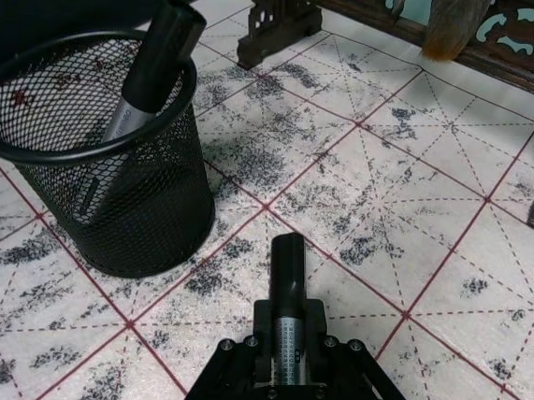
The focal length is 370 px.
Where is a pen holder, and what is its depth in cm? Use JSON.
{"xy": [134, 213], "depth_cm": 16.7}
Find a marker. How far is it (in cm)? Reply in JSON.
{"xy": [289, 289], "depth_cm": 16.2}
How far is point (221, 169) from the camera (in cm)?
25.2
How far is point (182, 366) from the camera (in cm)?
17.5
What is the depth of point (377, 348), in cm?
17.9
